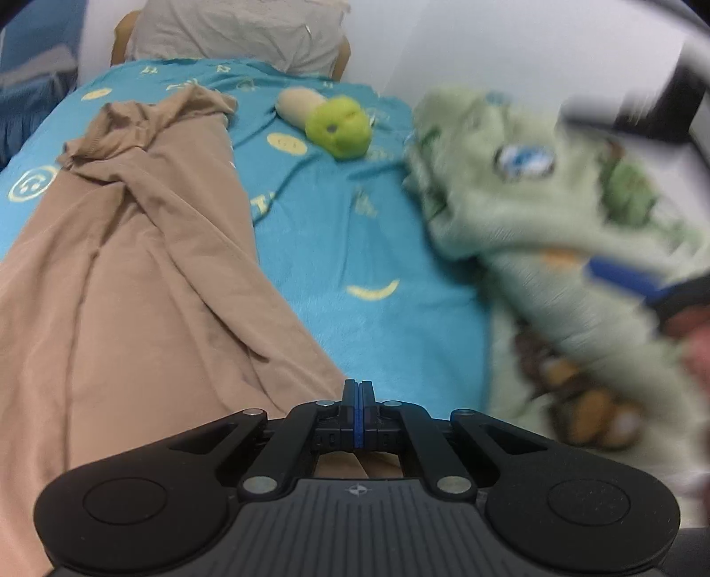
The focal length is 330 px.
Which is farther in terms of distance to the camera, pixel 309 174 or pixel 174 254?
pixel 309 174

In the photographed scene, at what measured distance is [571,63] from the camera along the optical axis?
0.56 metres

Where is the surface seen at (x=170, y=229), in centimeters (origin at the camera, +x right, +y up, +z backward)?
(-15.8, 6.6, -23.7)

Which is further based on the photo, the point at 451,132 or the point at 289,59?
the point at 289,59

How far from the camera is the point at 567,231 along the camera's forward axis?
0.885 feet

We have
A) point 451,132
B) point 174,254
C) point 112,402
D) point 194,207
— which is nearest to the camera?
point 112,402

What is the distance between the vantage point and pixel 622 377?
8.28 inches

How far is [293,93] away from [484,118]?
14.14 inches

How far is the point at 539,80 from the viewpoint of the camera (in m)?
0.66

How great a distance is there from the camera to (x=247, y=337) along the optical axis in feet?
0.66

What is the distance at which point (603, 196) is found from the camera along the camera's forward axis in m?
0.30

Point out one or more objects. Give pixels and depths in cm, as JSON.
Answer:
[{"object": "blue bed sheet", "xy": [355, 248], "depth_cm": 35.3}, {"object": "tan garment", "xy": [133, 275], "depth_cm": 20.3}]

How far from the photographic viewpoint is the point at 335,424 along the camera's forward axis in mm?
102

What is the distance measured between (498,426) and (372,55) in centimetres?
148.1

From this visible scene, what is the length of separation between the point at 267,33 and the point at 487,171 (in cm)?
90.5

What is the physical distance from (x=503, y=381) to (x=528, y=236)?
14.4cm

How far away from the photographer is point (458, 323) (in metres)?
0.34

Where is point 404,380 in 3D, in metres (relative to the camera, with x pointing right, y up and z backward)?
(0.035, -0.057, -0.254)
